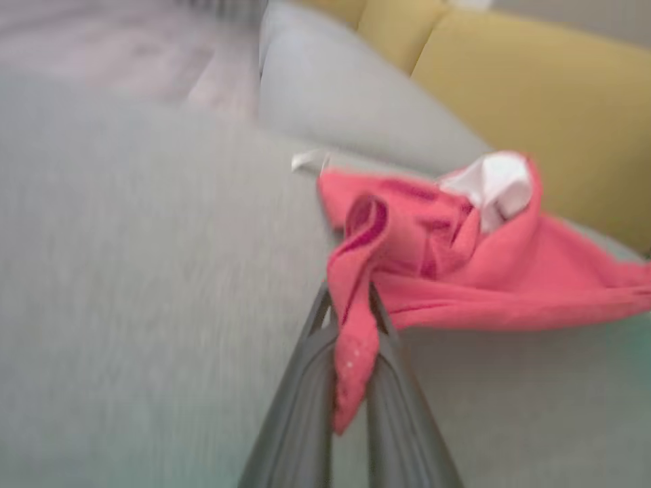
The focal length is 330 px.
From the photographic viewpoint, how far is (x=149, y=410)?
0.375 ft

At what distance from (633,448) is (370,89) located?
74.4 centimetres

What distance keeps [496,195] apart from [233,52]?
2269 mm

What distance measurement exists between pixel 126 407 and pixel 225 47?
2.463 metres

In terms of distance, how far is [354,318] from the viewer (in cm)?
8.0

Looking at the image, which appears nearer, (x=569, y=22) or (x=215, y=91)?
(x=569, y=22)

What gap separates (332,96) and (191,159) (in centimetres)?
47.5

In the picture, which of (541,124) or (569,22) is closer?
(541,124)

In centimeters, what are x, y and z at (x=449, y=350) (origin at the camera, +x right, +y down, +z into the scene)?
(6.8, 5.9, 17.6)

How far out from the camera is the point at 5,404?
103 millimetres

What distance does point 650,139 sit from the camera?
569mm

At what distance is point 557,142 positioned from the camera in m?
0.728

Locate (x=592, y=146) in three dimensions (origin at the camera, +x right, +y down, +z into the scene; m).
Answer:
(0.552, -0.203, 0.651)

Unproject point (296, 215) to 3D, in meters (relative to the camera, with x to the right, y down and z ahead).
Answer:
(-0.019, -0.018, 0.225)

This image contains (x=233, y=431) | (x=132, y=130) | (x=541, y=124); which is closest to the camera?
(x=233, y=431)

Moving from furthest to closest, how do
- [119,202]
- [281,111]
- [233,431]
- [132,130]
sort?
[281,111]
[132,130]
[119,202]
[233,431]

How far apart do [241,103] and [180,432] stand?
60.53 inches

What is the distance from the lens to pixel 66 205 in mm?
171

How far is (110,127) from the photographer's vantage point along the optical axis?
0.245m

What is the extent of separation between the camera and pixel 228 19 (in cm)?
293.3

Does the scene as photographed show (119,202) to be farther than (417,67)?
No

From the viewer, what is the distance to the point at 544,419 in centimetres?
16.1
